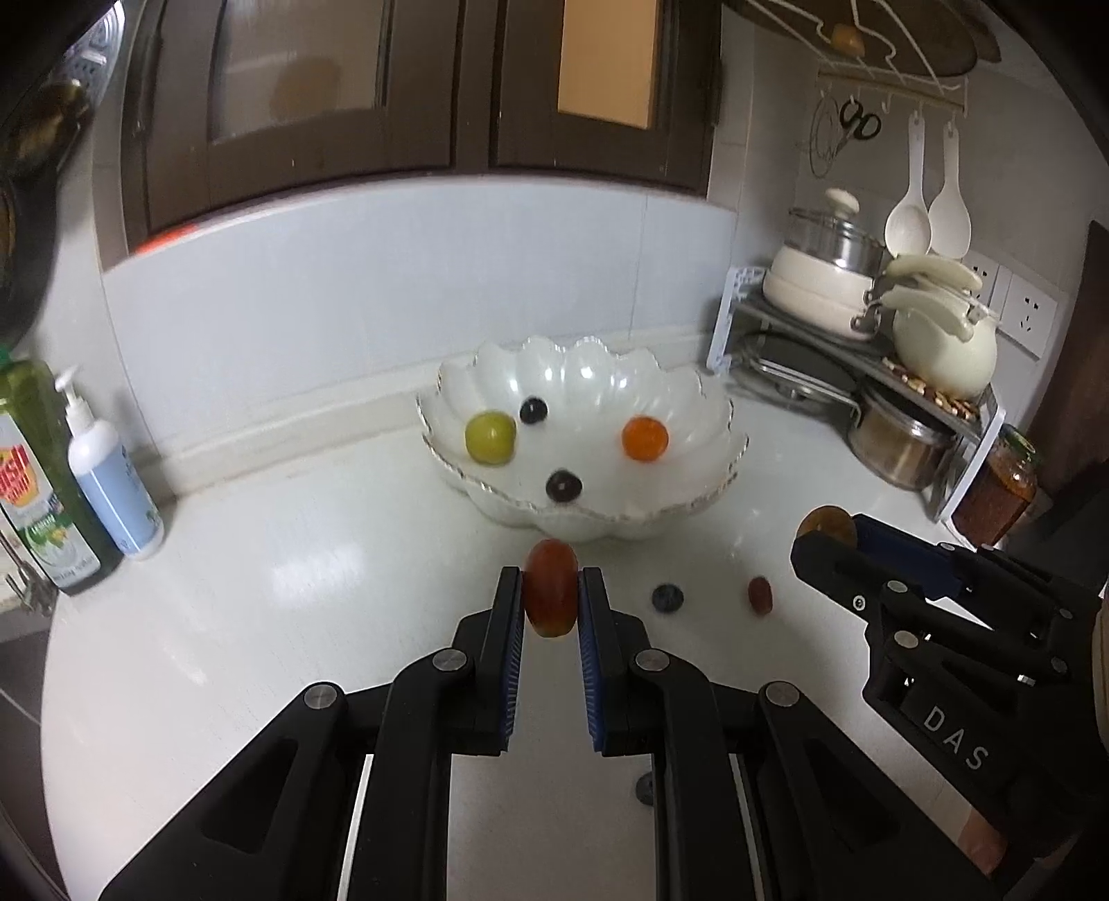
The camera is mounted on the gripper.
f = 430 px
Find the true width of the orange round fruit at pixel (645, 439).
The orange round fruit at pixel (645, 439): about 45 mm.
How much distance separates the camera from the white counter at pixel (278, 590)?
Maybe 266 mm.
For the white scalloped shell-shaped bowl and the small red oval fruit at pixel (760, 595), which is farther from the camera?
The white scalloped shell-shaped bowl sits farther back.
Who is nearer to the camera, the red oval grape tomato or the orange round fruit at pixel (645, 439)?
The red oval grape tomato is closer.
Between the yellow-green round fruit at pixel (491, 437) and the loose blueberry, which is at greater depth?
I'd go with the yellow-green round fruit.
